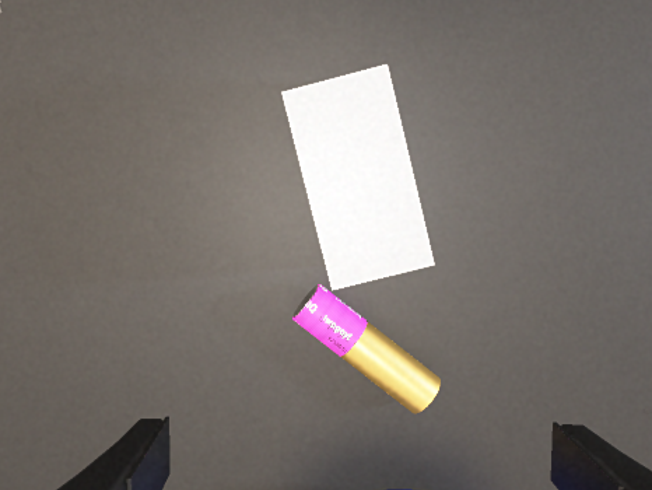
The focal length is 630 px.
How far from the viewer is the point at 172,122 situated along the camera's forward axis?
0.200 metres

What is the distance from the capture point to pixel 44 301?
0.207 meters

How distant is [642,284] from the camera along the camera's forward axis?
0.211 metres

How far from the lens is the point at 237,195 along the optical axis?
203 mm

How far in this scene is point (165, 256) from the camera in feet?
0.674

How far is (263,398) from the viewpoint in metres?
0.213

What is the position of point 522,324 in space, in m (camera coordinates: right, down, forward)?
(0.064, 0.026, 0.212)

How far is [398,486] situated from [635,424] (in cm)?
8.2

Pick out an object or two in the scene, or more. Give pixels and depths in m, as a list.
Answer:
- block (358, 177): 0.165 m
- battery (367, 349): 0.197 m

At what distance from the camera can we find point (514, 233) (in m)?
0.207

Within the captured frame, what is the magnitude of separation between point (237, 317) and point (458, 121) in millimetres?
96

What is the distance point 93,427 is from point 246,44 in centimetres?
13.8

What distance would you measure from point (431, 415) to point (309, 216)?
79mm

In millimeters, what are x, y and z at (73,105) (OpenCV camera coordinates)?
(-81, -45, 198)

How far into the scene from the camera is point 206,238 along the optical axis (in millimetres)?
205
